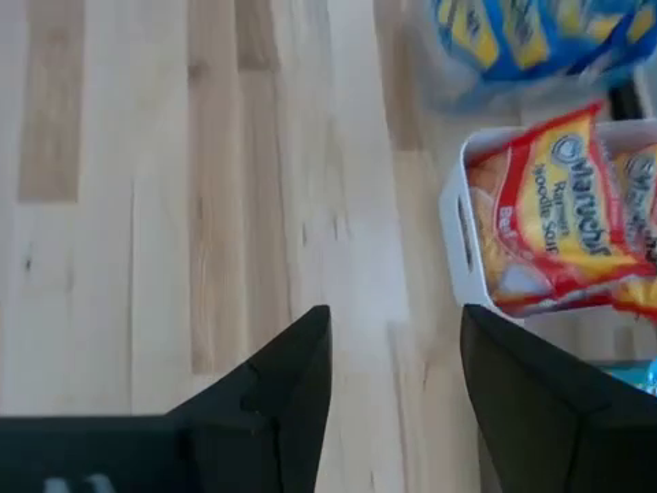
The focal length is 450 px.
In the depth comparison of pixel <197, 23> and pixel <444, 34>, the closer one is pixel <444, 34>.
Seen from the camera, pixel <463, 284> lies at a depth of 34.4 cm.
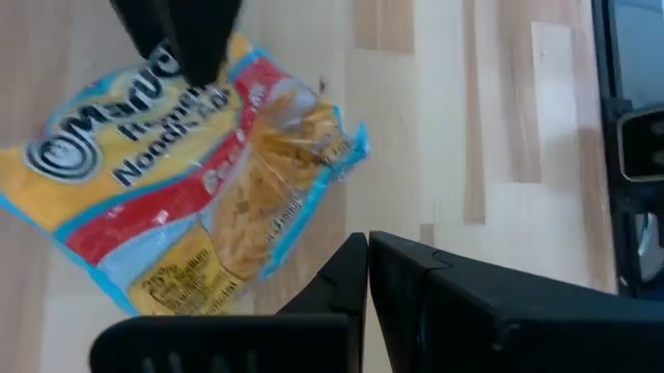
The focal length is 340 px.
In the depth comparison of pixel <415, 271> and pixel <515, 169>, the closer one is pixel <415, 271>.
Seen from the camera, pixel <56, 248> lies at a depth of 14.3 cm.
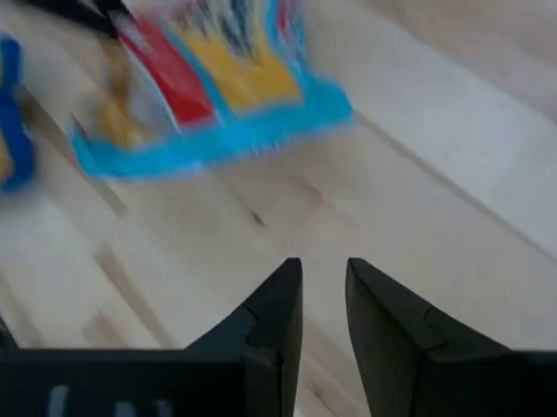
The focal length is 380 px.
In the depth comparison of pixel <308, 351> and pixel <122, 260>, the closer one is pixel <308, 351>.
Seen from the camera, pixel <351, 80> lies at a depth of 18.7 cm.
